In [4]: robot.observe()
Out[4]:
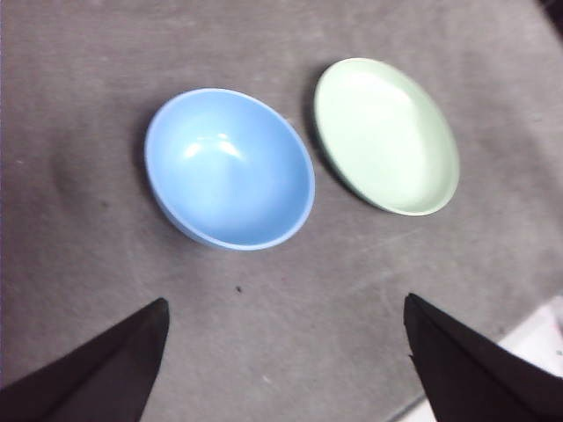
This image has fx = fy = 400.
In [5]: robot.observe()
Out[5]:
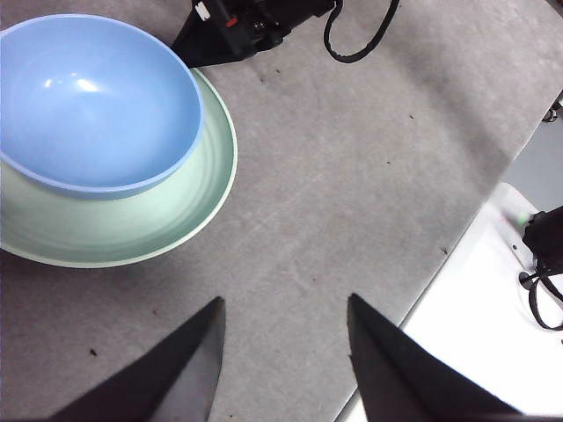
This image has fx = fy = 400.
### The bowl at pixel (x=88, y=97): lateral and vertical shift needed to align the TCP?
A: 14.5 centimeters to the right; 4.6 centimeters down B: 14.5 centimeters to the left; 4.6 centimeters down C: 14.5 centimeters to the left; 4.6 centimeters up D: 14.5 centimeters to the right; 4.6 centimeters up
C: 14.5 centimeters to the left; 4.6 centimeters up

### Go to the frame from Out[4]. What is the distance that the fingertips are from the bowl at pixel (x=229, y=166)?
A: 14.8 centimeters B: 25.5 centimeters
B: 25.5 centimeters

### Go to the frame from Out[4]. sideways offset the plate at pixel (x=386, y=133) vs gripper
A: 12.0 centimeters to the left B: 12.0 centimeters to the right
B: 12.0 centimeters to the right

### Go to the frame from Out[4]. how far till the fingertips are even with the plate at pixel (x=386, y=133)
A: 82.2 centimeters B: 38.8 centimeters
B: 38.8 centimeters

